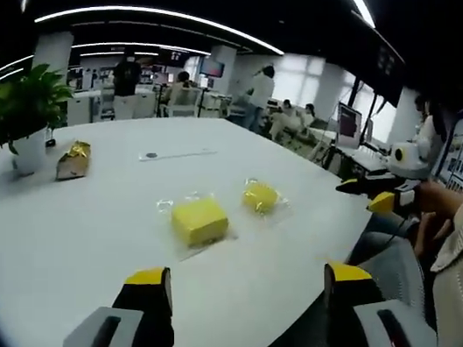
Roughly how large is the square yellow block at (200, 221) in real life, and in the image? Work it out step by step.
True size ≈ 9.8 cm
Opposite edges: (173, 229), (225, 214)
Apparent size = √((225 - 173)² + (229 - 214)²) = 54 px
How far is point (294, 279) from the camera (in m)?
0.28
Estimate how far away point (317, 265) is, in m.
0.32
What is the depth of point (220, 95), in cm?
367.7
